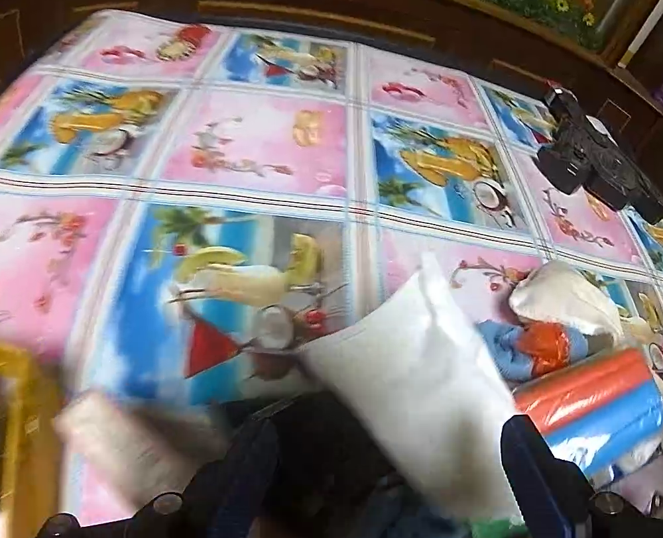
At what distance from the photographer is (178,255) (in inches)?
8.70

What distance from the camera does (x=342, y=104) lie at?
0.348 meters

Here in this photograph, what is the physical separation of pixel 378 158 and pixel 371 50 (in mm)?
226

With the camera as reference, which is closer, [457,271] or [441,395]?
[441,395]

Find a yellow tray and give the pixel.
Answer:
(34, 405)

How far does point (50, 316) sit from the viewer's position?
18.3cm

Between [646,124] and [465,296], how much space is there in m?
1.301

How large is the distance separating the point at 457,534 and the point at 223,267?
17.6cm

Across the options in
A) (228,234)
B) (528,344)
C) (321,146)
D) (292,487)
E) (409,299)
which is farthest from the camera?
(321,146)

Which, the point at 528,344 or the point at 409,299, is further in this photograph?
the point at 528,344

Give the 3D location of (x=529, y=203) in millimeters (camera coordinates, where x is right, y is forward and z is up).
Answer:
(167, 321, 61)

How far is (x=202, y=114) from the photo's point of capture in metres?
0.303

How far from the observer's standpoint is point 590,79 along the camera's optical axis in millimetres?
1028

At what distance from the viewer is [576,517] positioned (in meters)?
0.058

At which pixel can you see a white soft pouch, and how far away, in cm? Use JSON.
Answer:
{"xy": [422, 385], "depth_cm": 14.5}

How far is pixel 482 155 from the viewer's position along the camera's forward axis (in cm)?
34.9

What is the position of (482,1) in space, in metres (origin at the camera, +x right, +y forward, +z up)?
(0.390, 0.927, 0.778)

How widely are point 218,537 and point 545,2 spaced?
1.375 metres

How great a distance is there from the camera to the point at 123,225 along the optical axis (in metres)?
0.226
